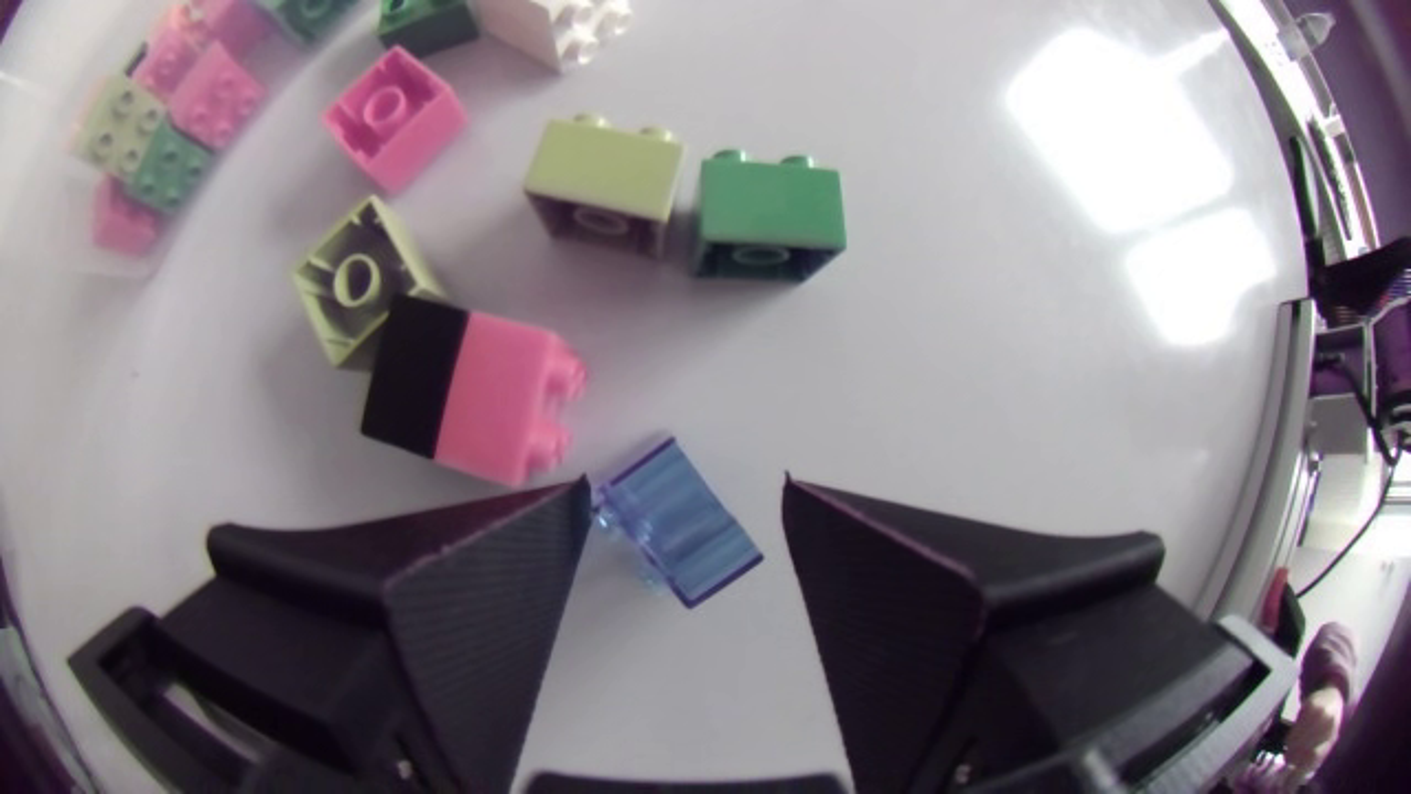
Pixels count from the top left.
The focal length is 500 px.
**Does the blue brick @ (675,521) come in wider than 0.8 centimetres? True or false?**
True.

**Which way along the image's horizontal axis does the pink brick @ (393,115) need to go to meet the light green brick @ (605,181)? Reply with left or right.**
right

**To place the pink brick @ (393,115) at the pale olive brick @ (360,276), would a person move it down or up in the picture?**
down

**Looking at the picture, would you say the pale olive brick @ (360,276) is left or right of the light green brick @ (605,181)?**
left

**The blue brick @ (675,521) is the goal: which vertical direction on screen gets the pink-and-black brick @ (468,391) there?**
down

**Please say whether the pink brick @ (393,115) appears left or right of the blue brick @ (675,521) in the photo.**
left

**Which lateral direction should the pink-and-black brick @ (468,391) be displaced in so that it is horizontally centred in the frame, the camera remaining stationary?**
right

